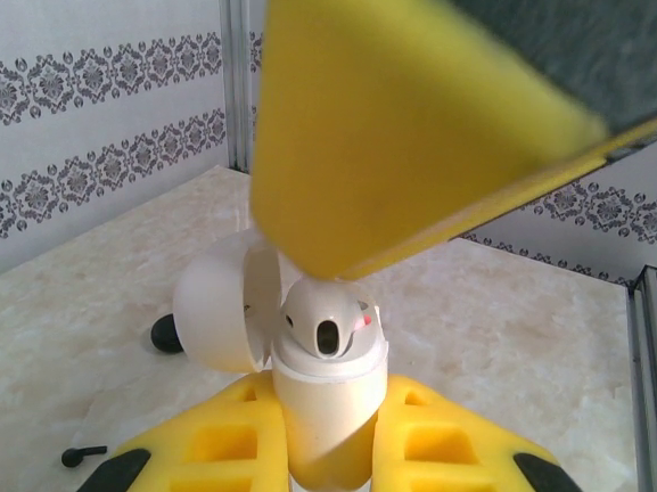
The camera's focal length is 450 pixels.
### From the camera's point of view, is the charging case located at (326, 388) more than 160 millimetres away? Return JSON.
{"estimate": false}

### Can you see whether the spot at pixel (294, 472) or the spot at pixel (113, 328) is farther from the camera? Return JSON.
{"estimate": "spot at pixel (113, 328)"}

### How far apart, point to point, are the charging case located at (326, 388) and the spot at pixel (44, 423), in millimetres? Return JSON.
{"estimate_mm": 422}

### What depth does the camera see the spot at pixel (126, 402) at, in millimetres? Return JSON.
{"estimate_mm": 410}

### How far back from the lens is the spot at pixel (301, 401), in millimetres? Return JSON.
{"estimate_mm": 72}

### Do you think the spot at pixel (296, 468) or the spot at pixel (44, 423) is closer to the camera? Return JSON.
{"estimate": "spot at pixel (296, 468)"}

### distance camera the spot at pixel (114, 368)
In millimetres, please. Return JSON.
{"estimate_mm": 442}

